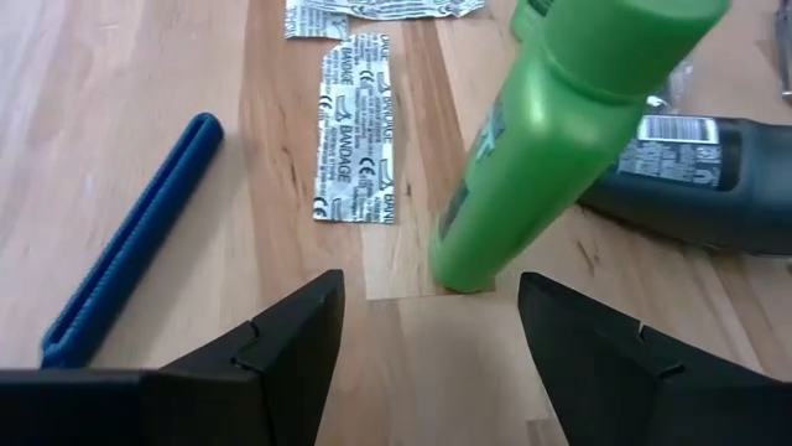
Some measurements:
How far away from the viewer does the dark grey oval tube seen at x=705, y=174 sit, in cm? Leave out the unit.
13.1

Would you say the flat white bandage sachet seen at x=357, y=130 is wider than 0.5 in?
yes

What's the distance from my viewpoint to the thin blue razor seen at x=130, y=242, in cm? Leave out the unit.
12.0

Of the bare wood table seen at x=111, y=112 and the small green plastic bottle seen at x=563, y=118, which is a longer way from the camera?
bare wood table

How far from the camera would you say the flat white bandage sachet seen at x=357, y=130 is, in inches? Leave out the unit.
6.1

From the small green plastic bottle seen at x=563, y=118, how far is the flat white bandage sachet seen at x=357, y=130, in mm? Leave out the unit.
101

